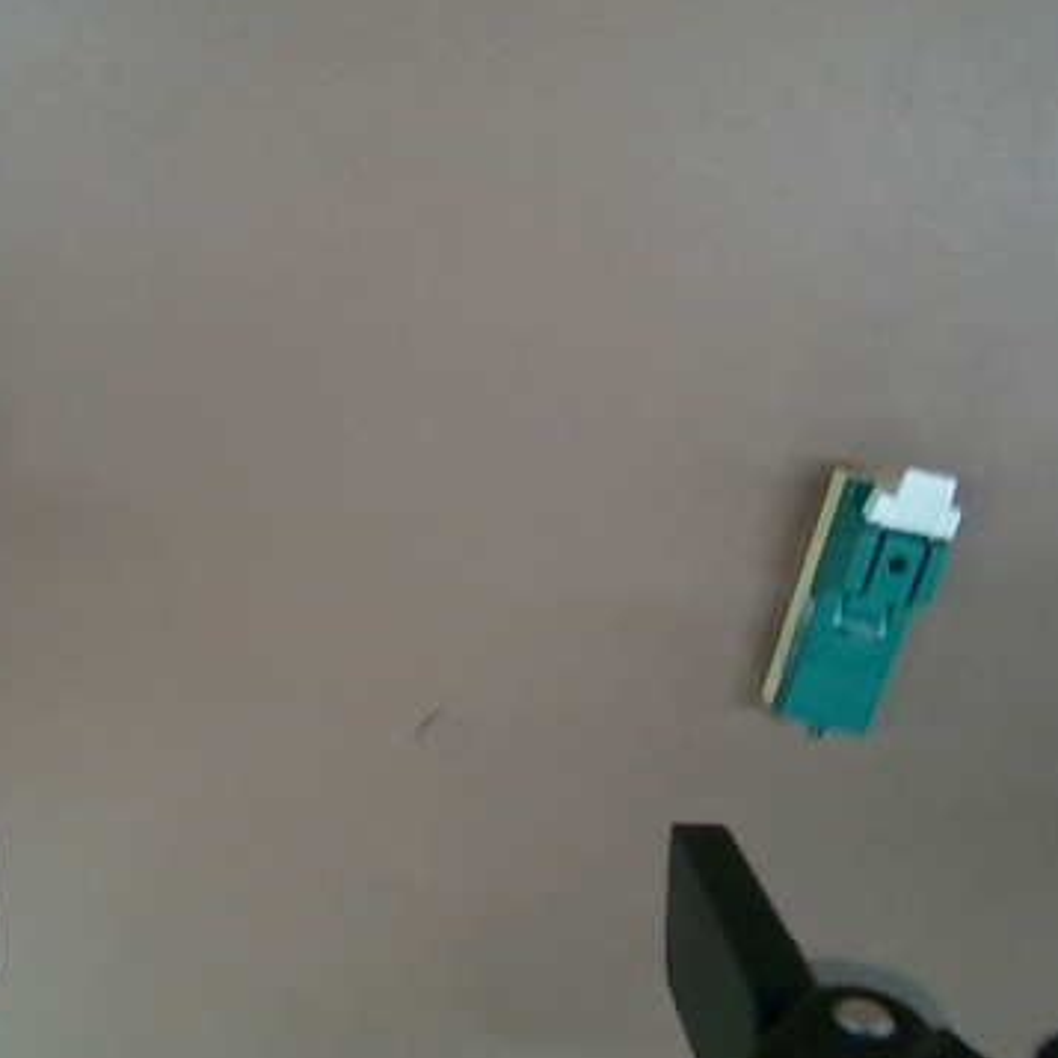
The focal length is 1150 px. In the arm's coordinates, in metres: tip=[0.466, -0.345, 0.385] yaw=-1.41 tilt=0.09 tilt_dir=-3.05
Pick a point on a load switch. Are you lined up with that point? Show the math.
Load switch: at (866, 597)
Spot straight below the gripper: (384, 439)
Offset right in the image ~ 0.216 m
Offset up in the image ~ -0.067 m
Image right, in the arm's axes = (cos(yaw), sin(yaw)) = (cos(-1.41), sin(-1.41)) = (0.160, -0.987)
Image up, in the arm's axes = (-sin(yaw), cos(yaw)) = (0.987, 0.160)
Move = offset right * image right + offset up * image up = 0.216 * (0.160, -0.987) + (-0.067) * (0.987, 0.160) = (-0.032, -0.224) m
Target = tip + move = (0.466, -0.345) + (-0.032, -0.224) = (0.434, -0.569) m
Distance to move = sqrt((-0.032)**2 + (-0.224)**2) = 0.226 m
Lined up (within 0.02 m)? 0.226 >= 0.02, so no
